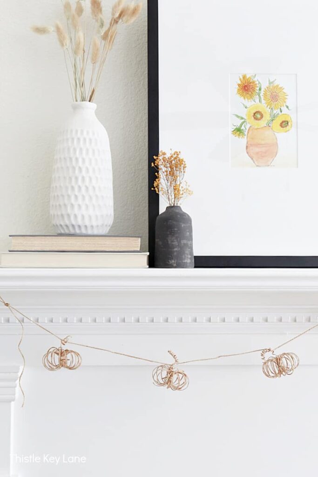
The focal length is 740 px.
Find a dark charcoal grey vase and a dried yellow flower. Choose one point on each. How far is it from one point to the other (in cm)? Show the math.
Dark charcoal grey vase: at (174, 239), depth ~ 148.4 cm
Dried yellow flower: at (171, 177), depth ~ 153.1 cm
Difference in the image plane ~ 12.7 cm
Depth difference = 153.1 - 148.4 = 4.7 cm
Distance = sqrt(difference in the image plane**2 + depth difference**2) = sqrt(12.7**2 + 4.7**2) = 13.5 cm
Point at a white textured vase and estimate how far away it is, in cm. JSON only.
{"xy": [82, 176], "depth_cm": 152.3}
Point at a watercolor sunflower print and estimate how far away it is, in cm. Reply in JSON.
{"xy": [261, 116], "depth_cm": 158.7}
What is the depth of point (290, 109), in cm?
159.2
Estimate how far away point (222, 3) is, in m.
1.597
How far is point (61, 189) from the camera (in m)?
1.526
